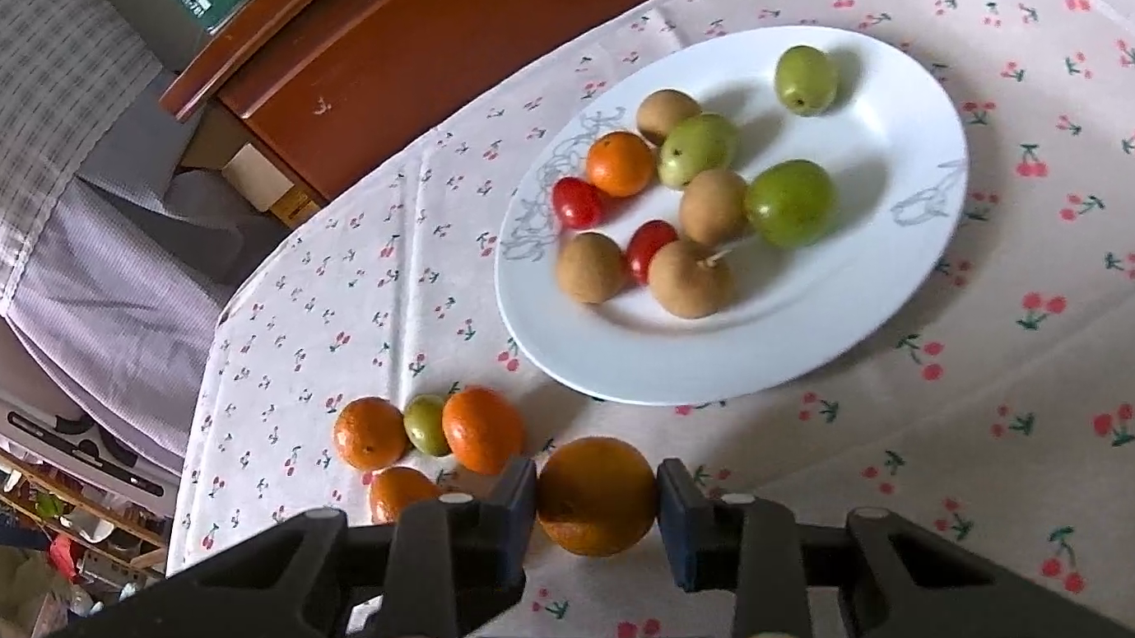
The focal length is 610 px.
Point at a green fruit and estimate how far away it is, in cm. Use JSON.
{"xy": [790, 203], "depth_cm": 19.4}
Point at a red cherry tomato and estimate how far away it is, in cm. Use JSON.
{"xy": [658, 233], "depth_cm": 22.7}
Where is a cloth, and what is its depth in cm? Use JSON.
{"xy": [1055, 407], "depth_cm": 13.6}
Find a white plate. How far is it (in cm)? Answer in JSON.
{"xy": [890, 140], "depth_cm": 21.0}
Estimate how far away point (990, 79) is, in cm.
20.8
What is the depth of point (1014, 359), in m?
0.151
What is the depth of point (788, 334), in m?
0.188
